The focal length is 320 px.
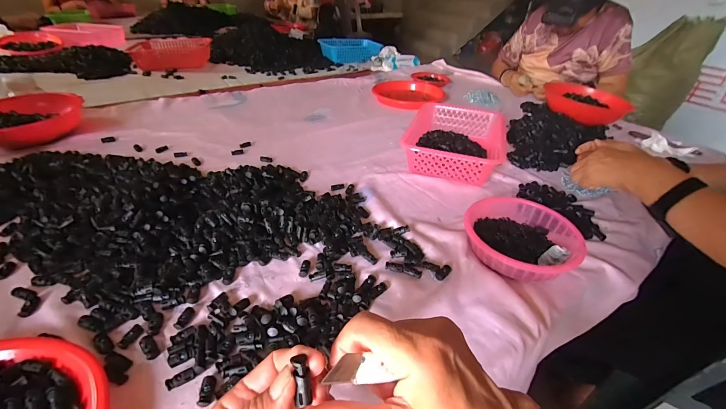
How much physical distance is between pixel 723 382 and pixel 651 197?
28.7cm

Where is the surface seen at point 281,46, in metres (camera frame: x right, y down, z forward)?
(-0.351, -0.678, 1.369)

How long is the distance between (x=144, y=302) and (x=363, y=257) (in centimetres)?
29.3

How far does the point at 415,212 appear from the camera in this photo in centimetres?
59.9

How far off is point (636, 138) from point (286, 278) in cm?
94.9

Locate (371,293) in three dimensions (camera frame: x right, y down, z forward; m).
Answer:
(0.011, 0.120, 0.429)

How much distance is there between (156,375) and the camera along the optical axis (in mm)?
343

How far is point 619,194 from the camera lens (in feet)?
2.080

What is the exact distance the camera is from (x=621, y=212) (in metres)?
0.600

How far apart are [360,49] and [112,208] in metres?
1.293

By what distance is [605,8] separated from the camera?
980mm

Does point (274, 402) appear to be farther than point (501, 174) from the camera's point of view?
No

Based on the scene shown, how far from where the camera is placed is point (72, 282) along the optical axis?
1.401 ft

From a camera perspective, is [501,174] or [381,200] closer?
[381,200]

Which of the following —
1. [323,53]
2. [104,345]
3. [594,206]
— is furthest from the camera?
[323,53]

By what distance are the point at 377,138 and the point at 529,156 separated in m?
0.365

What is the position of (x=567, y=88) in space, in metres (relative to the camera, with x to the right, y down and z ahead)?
(0.613, -0.347, 0.953)

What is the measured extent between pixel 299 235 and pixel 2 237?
44.9 centimetres

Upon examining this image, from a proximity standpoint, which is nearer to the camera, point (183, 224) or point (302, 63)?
point (183, 224)

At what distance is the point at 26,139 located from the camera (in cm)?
68.2

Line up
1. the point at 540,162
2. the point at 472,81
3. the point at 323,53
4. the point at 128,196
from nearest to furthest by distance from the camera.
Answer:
the point at 128,196, the point at 540,162, the point at 472,81, the point at 323,53

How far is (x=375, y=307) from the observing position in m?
0.420

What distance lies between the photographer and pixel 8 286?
41.8cm
